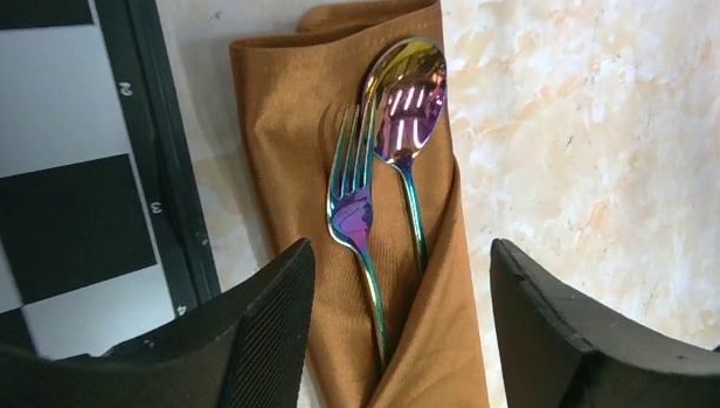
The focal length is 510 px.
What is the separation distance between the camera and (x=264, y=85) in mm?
162

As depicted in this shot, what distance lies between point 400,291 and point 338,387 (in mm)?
47

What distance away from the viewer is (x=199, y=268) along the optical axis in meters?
0.168

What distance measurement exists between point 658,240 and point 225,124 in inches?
12.96

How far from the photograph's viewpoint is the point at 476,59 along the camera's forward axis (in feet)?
0.776

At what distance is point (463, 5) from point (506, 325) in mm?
160

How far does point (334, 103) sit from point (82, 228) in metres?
0.088

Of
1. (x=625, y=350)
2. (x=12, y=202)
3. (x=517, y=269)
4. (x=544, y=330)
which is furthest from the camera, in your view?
(x=12, y=202)

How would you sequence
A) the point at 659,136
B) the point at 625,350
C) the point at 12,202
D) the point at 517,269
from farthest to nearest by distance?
the point at 659,136 → the point at 12,202 → the point at 517,269 → the point at 625,350

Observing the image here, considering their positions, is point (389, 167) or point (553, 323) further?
point (389, 167)

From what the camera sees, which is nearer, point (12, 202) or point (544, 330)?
point (544, 330)

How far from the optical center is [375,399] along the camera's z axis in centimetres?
22.1

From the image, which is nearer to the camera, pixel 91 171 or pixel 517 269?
pixel 517 269

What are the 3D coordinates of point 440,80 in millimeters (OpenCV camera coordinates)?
(32, -50, 200)

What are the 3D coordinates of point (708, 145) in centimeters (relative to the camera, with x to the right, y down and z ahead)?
(27.6, -4.6, 37.3)

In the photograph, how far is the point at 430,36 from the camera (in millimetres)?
193

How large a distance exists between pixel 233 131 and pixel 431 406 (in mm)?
158

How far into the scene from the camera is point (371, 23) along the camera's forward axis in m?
0.181

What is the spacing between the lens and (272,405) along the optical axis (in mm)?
102

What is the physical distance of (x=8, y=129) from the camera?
0.135 m

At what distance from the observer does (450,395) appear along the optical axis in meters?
0.250

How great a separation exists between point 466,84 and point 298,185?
102mm

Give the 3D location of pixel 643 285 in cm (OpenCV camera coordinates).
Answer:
(21.2, 6.1, 36.1)
